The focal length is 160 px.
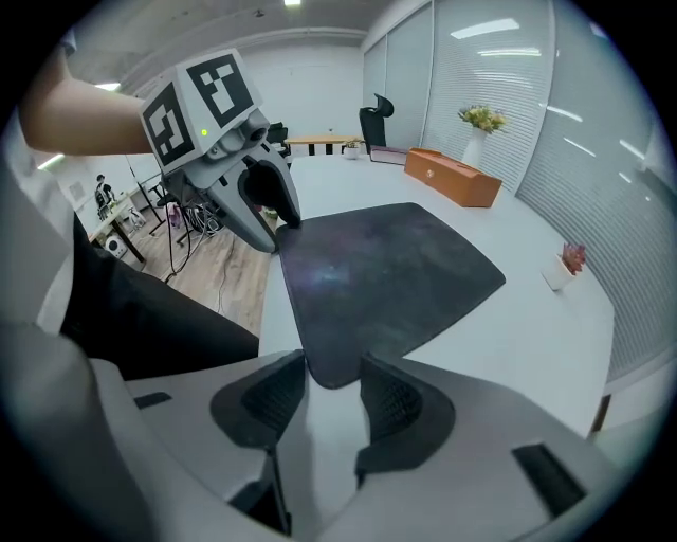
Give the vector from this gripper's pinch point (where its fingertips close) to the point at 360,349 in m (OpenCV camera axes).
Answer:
(0.025, 0.004, 0.004)

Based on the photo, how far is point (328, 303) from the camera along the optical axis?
137mm

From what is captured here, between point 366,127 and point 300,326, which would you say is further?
point 366,127

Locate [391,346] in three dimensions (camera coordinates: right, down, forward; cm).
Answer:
(4.3, 5.6, 11.1)

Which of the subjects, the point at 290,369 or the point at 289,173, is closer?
the point at 290,369

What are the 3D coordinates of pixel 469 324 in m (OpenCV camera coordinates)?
(0.125, 0.048, 0.119)

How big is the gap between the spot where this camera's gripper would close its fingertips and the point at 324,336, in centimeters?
1.2

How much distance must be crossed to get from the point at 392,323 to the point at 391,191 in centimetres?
30.4

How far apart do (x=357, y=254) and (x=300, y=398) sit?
0.144 m

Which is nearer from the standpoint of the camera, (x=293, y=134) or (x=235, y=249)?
(x=235, y=249)

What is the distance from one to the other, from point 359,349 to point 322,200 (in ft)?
0.831

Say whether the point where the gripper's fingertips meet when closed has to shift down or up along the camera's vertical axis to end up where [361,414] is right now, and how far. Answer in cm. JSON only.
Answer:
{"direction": "down", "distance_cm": 3.8}

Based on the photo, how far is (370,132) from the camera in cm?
97.4

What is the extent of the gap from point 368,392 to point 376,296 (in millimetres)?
78

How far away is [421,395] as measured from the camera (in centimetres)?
4.9

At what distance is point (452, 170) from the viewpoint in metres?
0.281

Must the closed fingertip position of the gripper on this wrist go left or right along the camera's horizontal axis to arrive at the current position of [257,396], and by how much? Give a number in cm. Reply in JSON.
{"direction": "left", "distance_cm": 3.1}

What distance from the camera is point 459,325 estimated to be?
119 millimetres

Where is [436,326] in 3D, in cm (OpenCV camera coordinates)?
(8.6, 4.6, 11.9)

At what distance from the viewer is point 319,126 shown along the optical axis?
2.488 meters

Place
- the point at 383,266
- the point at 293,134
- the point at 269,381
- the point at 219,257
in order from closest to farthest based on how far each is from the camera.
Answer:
the point at 269,381 < the point at 383,266 < the point at 219,257 < the point at 293,134

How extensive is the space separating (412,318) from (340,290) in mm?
68

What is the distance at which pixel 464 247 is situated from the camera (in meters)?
0.190

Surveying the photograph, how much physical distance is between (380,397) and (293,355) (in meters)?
0.061

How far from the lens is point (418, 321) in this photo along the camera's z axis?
0.404 feet

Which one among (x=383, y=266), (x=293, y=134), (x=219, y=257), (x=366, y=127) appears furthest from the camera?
(x=293, y=134)

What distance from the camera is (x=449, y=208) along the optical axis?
0.279m
